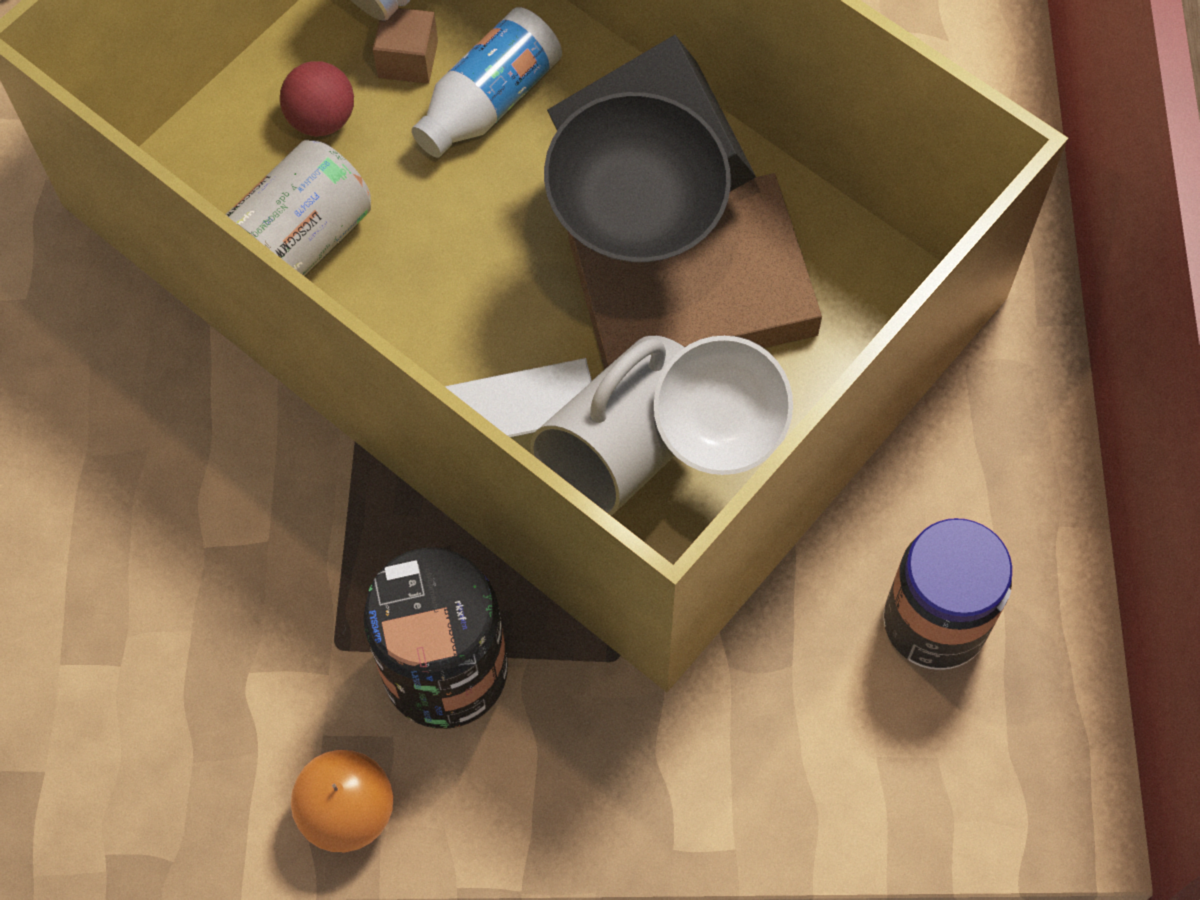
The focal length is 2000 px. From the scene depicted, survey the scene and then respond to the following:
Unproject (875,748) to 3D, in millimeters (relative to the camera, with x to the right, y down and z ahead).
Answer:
(187, 203, 1360)

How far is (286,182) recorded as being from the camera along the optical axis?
145.7cm

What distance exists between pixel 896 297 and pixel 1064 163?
0.18 meters

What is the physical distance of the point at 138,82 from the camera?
149.9 centimetres

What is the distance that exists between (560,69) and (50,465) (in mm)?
498

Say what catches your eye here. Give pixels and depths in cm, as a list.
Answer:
- mug [611,428]: 132.3 cm
- bowl [637,177]: 140.3 cm

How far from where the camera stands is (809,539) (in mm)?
1421

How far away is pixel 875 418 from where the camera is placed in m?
1.37

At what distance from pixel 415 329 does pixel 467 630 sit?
0.32 meters

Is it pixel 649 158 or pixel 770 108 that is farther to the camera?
pixel 770 108

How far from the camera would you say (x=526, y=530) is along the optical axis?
1.31 m

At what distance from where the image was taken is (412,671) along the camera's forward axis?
1.26 m

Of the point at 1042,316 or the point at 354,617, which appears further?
the point at 1042,316

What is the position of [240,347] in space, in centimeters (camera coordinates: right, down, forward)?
(-26.6, -7.6, 148.1)

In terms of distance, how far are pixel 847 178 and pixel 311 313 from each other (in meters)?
0.45

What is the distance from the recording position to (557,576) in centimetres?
134.6

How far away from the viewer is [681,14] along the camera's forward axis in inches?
58.97

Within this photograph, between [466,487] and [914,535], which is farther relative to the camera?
[914,535]
